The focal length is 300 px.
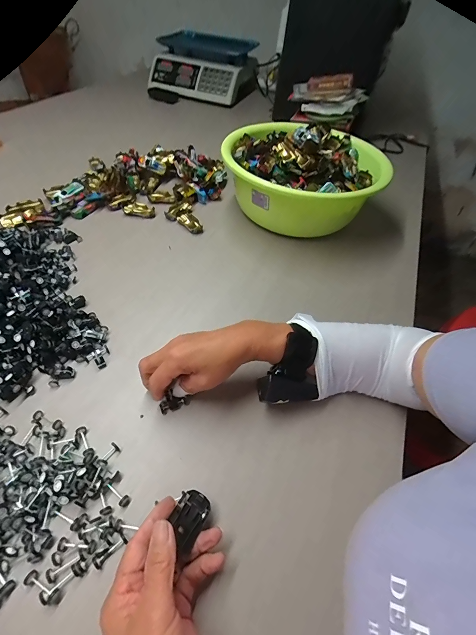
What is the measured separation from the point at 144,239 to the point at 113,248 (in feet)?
0.193

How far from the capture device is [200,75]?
106.9cm

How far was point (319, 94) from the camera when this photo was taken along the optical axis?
796 mm

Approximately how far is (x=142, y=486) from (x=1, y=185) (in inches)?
30.87

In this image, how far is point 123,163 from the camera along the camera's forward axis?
0.681 meters

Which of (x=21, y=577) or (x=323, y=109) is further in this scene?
(x=323, y=109)

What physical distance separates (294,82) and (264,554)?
3.552 ft

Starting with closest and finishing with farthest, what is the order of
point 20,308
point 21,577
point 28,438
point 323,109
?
point 21,577, point 28,438, point 20,308, point 323,109

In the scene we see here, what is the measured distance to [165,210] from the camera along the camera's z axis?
633mm

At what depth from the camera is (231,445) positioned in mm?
339

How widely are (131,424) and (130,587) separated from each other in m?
0.152

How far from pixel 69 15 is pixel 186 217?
2097 mm

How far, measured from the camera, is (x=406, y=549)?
198mm

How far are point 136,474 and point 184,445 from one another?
0.056 metres

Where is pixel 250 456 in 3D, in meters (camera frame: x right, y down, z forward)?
(0.014, 0.157, 0.334)

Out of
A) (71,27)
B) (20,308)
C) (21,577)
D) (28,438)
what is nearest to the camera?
(21,577)

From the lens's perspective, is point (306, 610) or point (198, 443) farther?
point (198, 443)

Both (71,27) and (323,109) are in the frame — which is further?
(71,27)

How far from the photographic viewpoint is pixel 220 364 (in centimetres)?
31.4

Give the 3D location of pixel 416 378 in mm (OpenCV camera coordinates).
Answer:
(179, 62, 301)

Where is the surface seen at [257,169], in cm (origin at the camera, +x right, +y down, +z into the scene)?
(3.6, -28.2, 57.4)

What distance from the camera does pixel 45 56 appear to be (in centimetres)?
178.3

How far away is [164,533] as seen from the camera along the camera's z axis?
9.03 inches
